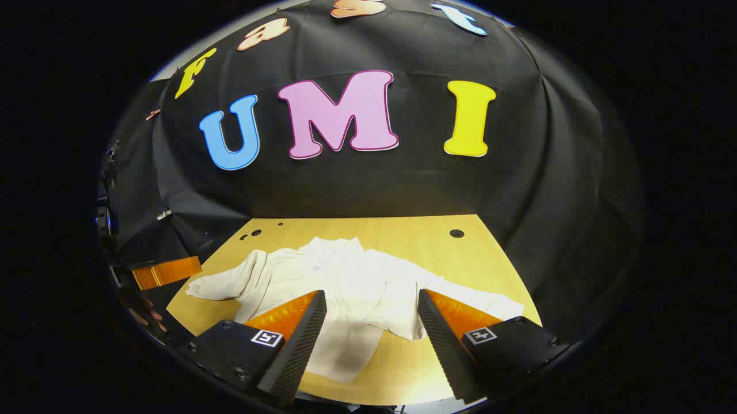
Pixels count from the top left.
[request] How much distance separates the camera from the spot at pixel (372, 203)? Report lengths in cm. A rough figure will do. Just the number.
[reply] 74
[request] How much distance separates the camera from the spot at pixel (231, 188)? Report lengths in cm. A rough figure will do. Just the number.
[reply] 69
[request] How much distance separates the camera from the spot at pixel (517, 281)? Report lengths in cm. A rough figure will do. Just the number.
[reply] 37
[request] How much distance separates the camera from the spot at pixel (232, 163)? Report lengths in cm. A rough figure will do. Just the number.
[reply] 57
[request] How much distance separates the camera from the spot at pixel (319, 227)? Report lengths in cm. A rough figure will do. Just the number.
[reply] 75
